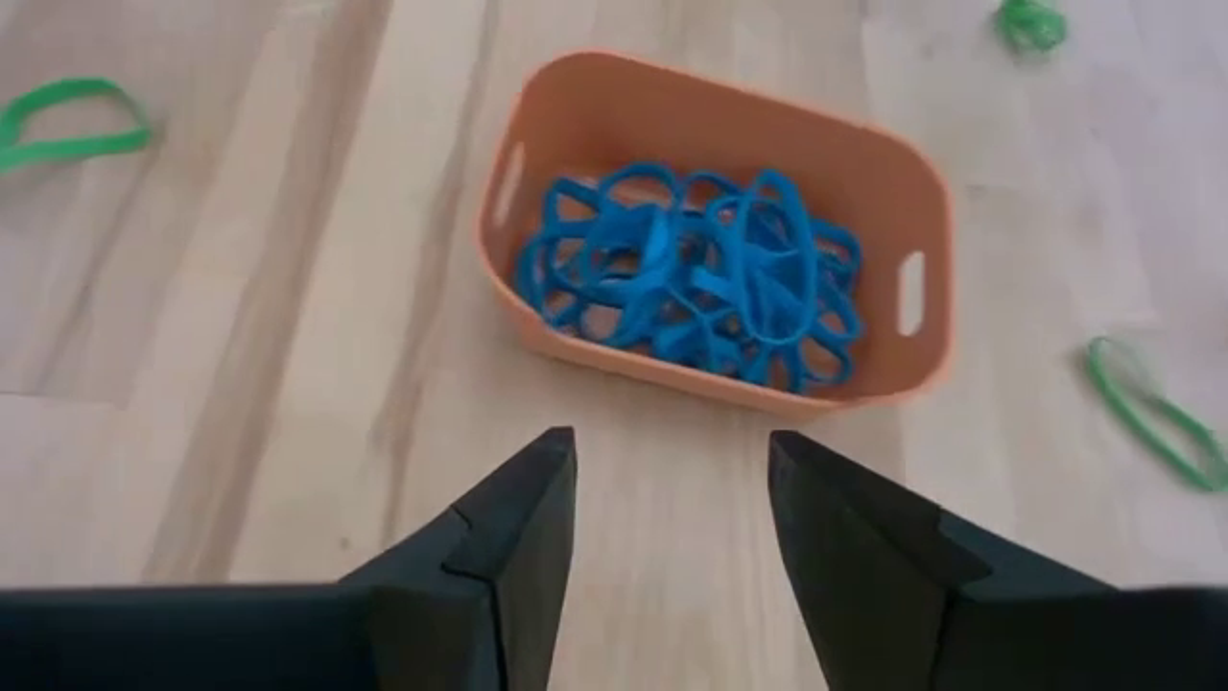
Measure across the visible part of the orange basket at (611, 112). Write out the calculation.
Real size ≈ 15.5 cm
Edge pixels: (490, 181), (951, 301)
Size in the image = √((951 − 490)² + (301 − 181)²) = 476 px
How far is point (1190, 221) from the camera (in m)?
0.32
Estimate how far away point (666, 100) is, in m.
0.23
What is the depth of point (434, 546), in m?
0.06
